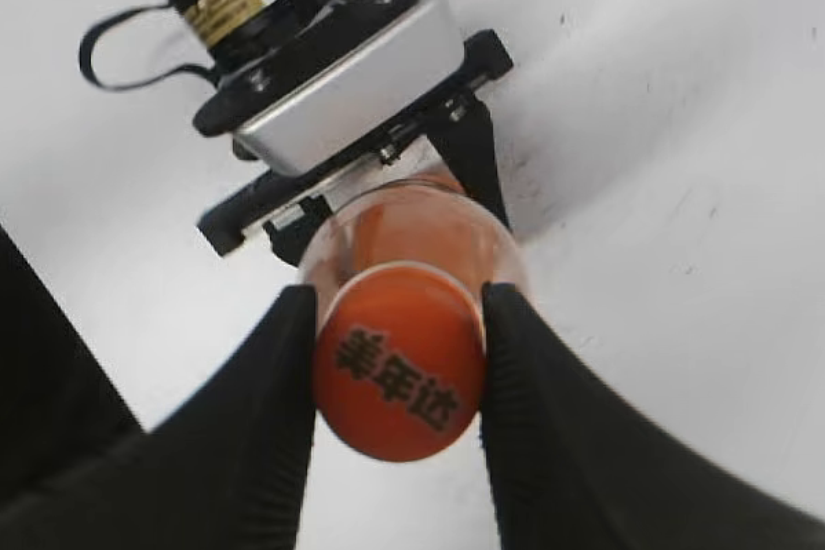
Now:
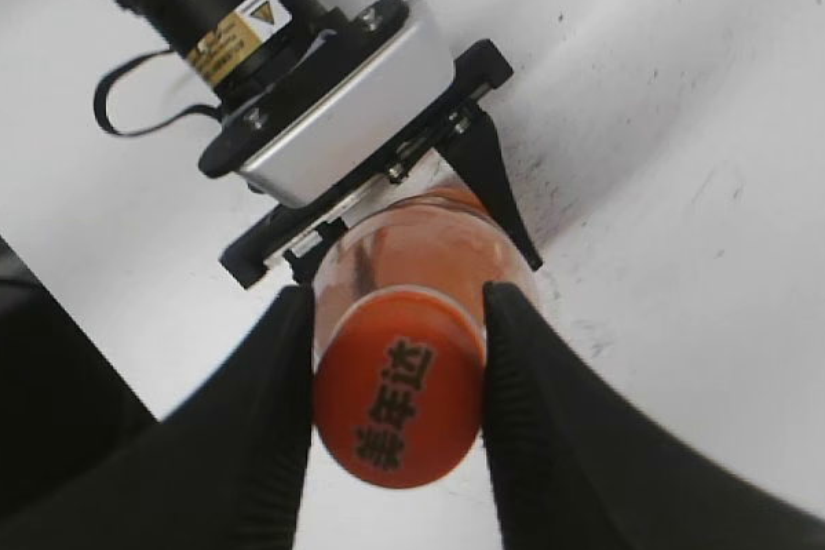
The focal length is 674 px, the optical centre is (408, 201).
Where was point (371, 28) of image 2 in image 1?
[385, 0]
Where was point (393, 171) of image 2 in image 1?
[384, 152]
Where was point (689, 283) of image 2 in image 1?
[660, 293]
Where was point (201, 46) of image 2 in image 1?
[201, 3]
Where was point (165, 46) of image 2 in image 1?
[162, 0]
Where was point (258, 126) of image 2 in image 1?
[260, 88]
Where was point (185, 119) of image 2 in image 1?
[174, 77]
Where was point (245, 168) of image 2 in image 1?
[243, 130]
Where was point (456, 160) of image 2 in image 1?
[446, 148]
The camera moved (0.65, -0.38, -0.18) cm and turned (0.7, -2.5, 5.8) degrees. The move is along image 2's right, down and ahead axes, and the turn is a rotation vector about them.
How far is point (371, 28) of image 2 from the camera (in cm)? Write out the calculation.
Same point in image 1: (385, 0)
Lens distortion: small
Corrected for the turn = (385, 0) rotated by (-0.7, 2.5, -5.8) degrees = (395, 11)
Parallax in x = 395 - 371 = 24 px
Pixels from centre = 395 - 408 = -13 px
Depth = (focal length · move right - pixels from centre · move ahead) / parallax = (674 · 0.65 - (-13) · (-0.18)) / 24 = (438.1 - 2.34) / 24 = 435.76 / 24 = 18.2 cm
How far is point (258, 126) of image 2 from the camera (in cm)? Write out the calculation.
Same point in image 1: (260, 88)
Lens distortion: small
Corrected for the turn = (260, 88) rotated by (-0.7, 2.5, -5.8) degrees = (281, 111)
Parallax in x = 281 - 258 = 23 px
Pixels from centre = 281 - 408 = -127 px
Depth = (focal length · move right - pixels from centre · move ahead) / parallax = (674 · 0.65 - (-127) · (-0.18)) / 23 = (438.1 - 22.86) / 23 = 415.24 / 23 = 18.1 cm
